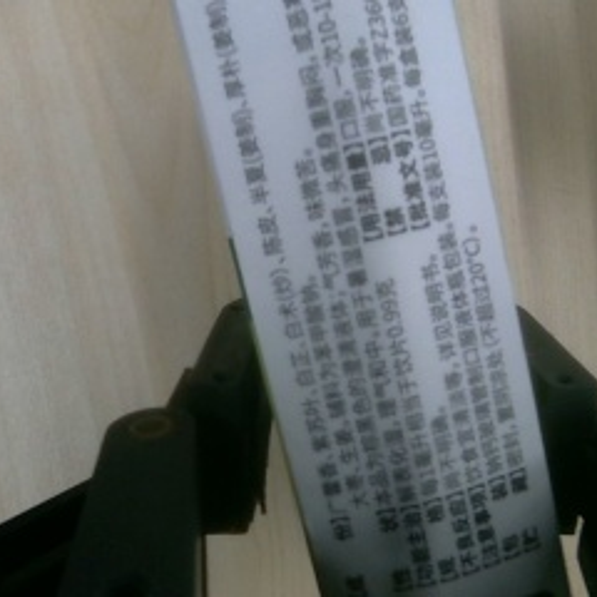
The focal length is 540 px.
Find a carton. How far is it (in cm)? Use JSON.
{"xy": [351, 249], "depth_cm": 7.8}
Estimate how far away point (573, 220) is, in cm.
15.5
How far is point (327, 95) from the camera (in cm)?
7.5
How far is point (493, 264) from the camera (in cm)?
8.1
